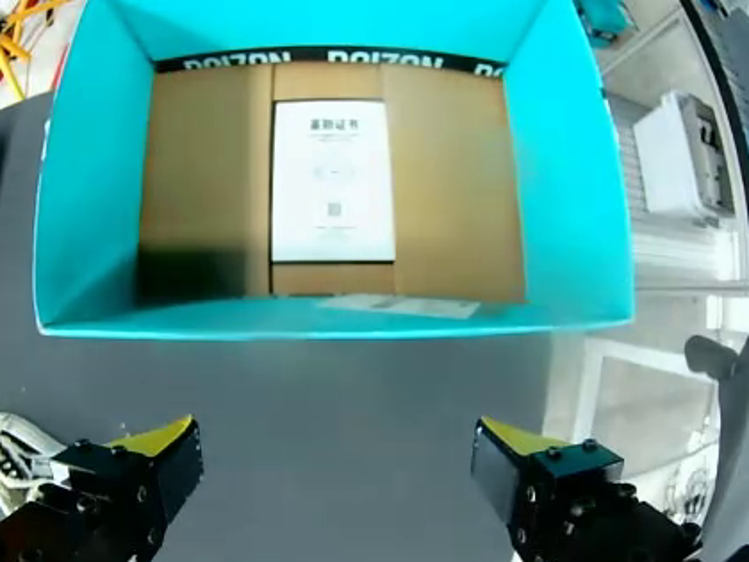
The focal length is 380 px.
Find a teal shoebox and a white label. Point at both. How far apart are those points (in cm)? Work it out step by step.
Teal shoebox: pixel (387, 4), depth ≈ 25.7 cm
White label: pixel (332, 200), depth ≈ 34.8 cm
Offset across the image ≈ 17.2 cm
Depth offset = 34.8 − 25.7 = 9.1 cm
Total distance = √(offset across the image² + depth offset²) = √(17.2² + 9.1²) = 19.5 cm
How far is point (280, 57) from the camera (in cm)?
32.9
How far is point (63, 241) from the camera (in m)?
0.22
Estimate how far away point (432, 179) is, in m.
0.35
